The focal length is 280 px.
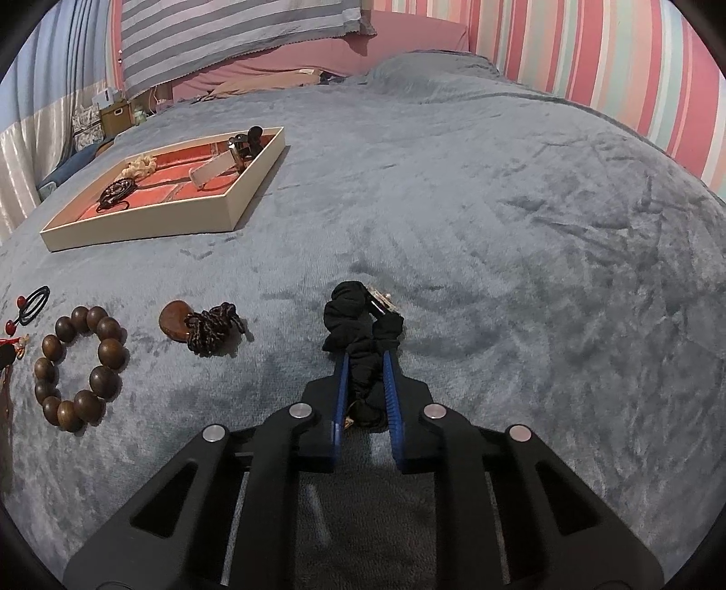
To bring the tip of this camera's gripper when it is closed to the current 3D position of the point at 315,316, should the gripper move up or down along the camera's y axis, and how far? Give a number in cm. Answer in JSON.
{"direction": "up", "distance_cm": 2.2}

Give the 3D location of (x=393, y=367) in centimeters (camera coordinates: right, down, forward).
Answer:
(1.1, 2.9, 10.2)

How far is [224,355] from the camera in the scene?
0.130 meters

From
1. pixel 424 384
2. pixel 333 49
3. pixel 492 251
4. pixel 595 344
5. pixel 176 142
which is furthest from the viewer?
pixel 333 49

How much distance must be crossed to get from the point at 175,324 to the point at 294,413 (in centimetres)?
11.3

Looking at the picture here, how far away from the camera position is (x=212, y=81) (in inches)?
48.69

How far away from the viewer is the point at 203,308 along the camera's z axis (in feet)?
0.503

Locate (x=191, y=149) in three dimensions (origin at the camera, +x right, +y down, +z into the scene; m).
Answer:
(-0.283, -0.229, 0.358)

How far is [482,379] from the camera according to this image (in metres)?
0.128

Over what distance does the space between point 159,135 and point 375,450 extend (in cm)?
95.0

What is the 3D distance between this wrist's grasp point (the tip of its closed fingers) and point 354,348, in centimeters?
1.9

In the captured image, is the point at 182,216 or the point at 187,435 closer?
the point at 187,435

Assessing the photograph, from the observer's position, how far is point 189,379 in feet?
0.392

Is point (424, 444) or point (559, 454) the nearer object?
point (424, 444)

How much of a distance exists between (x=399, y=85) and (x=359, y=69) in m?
0.807

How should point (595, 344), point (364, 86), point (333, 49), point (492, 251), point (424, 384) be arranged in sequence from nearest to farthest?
point (424, 384), point (595, 344), point (492, 251), point (364, 86), point (333, 49)

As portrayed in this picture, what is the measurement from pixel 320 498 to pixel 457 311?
0.394 ft

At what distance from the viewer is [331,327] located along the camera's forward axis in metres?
0.131

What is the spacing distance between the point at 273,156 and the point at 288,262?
8.36 inches

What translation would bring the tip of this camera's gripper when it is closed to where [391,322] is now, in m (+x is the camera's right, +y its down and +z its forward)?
(0.013, -0.021, 0.004)

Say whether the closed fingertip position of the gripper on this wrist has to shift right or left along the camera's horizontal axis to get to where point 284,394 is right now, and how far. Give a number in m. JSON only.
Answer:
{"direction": "left", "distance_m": 0.038}

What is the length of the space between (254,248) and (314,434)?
15.7 cm

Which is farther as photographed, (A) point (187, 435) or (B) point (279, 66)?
(B) point (279, 66)

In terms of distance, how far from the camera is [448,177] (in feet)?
0.836

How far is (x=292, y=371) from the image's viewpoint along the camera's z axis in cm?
12.8

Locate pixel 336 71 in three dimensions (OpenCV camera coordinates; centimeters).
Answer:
(-16.3, -133.4, 133.9)

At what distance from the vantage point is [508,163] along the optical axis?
255mm
